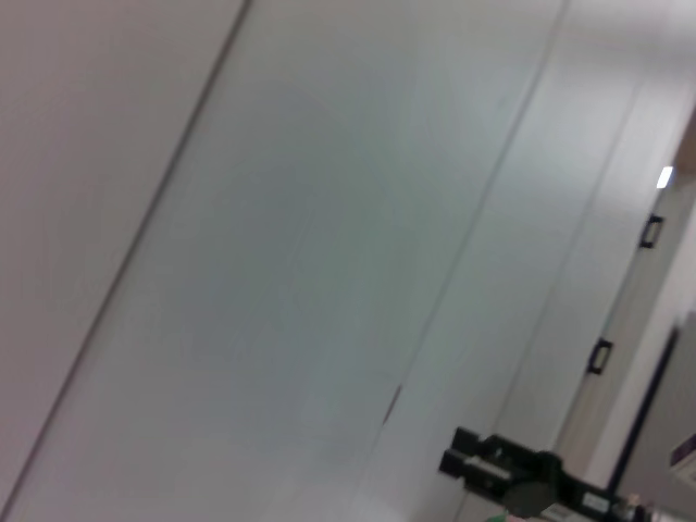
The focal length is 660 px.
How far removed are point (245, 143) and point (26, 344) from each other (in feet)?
0.483

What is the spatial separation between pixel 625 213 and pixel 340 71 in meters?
0.556

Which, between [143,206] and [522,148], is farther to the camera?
[522,148]

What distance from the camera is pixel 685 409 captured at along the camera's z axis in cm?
112.9

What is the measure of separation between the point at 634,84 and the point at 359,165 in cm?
44.6

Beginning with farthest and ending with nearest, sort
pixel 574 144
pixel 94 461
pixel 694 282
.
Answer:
pixel 694 282, pixel 574 144, pixel 94 461

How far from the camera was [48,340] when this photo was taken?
1.026ft

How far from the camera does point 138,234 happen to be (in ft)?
1.087

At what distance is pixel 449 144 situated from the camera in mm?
500

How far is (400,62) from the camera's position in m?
0.432

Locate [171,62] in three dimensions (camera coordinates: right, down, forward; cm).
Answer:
(-7.9, -9.5, 31.3)

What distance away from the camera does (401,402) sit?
1.842 ft

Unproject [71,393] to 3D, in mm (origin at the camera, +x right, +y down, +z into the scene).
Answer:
(-134, 64, 331)

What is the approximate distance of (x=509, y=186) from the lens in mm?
589

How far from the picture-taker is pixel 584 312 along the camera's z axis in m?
0.820

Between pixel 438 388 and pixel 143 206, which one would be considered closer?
pixel 143 206

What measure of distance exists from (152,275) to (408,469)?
1.170ft
